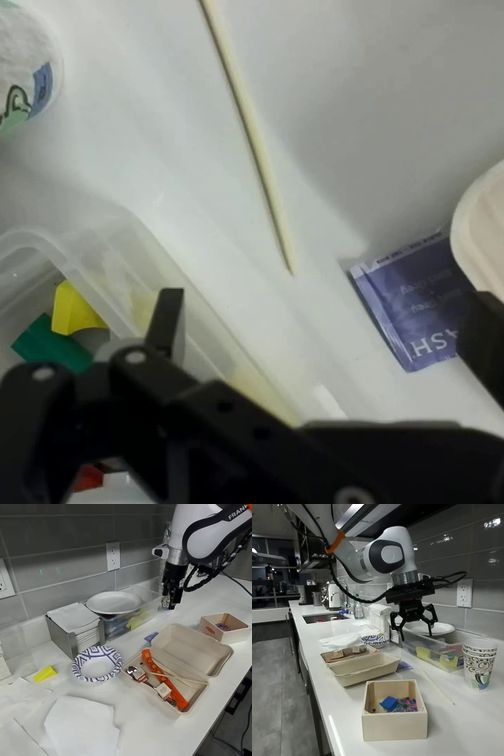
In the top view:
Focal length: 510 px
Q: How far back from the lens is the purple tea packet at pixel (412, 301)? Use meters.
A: Around 0.285m.
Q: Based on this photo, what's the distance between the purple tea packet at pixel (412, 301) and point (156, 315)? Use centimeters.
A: 18.8cm
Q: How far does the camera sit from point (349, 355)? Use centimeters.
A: Maybe 30.7cm.
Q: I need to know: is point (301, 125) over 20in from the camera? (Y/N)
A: N
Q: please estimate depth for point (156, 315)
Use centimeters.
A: Maybe 13.5cm.
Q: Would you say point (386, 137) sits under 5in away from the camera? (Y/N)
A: N
